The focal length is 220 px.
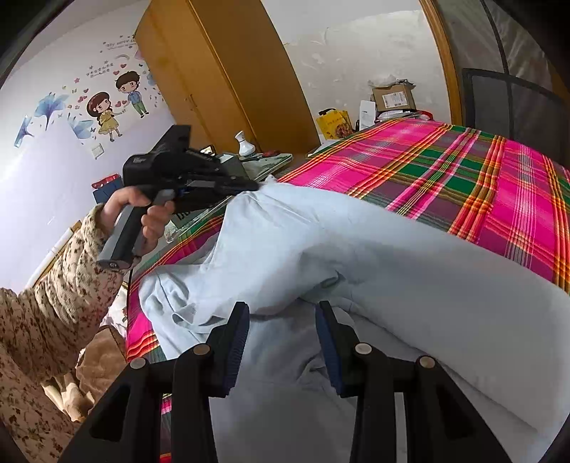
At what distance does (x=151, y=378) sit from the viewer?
6.0 cm

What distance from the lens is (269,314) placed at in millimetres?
155

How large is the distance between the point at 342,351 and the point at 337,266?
90 millimetres

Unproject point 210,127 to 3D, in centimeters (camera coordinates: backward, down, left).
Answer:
(-119.4, -78.4, 48.2)

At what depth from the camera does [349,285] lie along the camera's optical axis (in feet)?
0.51

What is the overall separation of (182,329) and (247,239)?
117mm

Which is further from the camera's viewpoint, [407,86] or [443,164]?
[407,86]

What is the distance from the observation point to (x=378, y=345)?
0.395 ft

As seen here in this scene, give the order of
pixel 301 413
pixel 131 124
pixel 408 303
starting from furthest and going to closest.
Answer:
pixel 131 124
pixel 408 303
pixel 301 413

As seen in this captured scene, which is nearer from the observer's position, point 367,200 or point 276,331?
point 276,331

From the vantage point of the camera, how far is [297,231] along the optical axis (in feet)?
0.72

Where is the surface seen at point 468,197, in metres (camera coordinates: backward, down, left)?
(-0.186, -0.061, -0.217)

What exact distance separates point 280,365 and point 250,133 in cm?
118.4

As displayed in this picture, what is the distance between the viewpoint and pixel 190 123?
128.0 cm

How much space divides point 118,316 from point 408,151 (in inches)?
46.73

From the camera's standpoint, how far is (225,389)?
6.3cm

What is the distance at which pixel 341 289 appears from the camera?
0.509 ft

